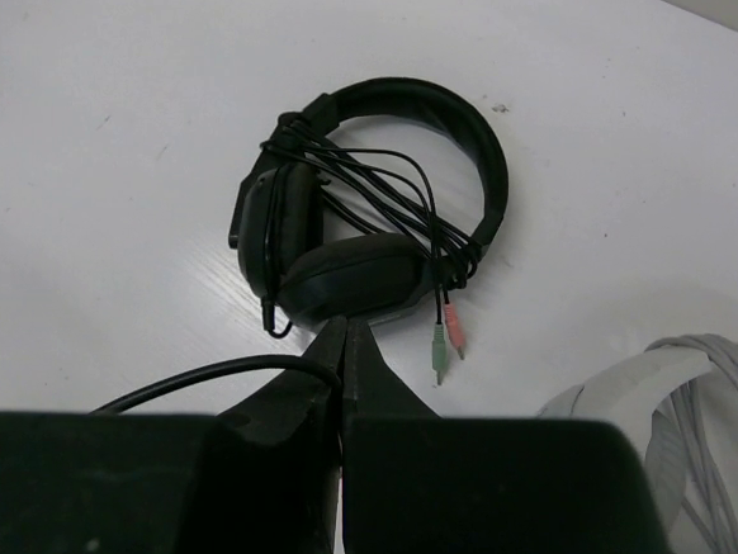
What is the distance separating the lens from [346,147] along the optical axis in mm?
368

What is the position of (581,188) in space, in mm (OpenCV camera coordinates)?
(148, -62, 344)

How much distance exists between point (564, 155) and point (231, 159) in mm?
248

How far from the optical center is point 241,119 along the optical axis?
1.284 feet

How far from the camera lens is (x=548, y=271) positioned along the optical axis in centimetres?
33.2

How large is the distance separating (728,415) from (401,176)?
0.240 m

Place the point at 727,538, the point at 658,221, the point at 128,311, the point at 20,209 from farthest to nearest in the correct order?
the point at 20,209 > the point at 128,311 > the point at 658,221 > the point at 727,538

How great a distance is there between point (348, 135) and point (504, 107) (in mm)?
118

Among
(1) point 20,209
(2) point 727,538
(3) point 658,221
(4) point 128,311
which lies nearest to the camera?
(2) point 727,538

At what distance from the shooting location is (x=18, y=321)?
1.212ft

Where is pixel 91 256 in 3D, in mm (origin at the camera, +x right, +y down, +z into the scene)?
(-211, -15, 376)

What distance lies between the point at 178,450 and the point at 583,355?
12.67 inches

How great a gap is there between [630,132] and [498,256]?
133 millimetres

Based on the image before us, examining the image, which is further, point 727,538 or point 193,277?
point 193,277

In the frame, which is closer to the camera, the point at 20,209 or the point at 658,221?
the point at 658,221

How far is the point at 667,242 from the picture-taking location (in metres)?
0.327

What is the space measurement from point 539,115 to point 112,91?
34.9cm

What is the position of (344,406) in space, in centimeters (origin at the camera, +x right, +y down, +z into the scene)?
(-0.4, 2.2, 8.5)

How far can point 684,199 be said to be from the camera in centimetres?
33.3

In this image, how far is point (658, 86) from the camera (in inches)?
14.00

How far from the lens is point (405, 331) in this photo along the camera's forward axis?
333 mm

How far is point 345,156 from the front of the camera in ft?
1.050

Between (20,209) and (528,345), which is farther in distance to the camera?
(20,209)
